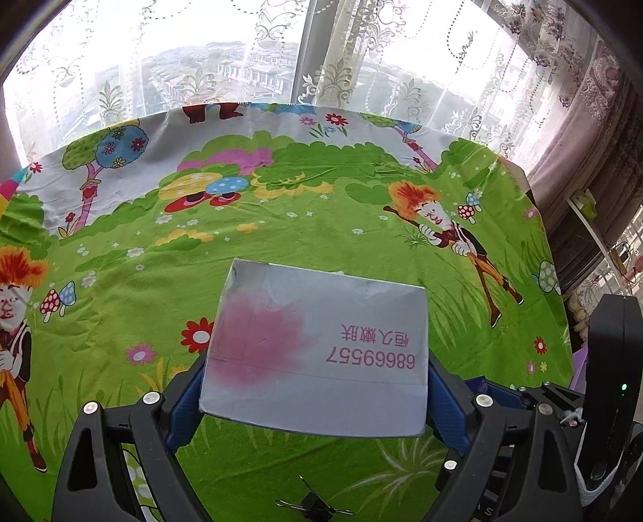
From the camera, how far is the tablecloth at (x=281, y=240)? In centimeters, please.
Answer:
The depth is 24.7 cm.
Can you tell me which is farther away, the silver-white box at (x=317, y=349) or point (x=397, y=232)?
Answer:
Point (x=397, y=232) sits farther back.
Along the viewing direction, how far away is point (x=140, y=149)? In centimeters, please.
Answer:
That's 28.5 cm.
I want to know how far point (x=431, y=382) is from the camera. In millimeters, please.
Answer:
The camera is 86 mm from point (x=431, y=382).
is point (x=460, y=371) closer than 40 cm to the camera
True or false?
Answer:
True.
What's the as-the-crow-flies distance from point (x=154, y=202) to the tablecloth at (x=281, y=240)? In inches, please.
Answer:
My estimate is 7.0 in.
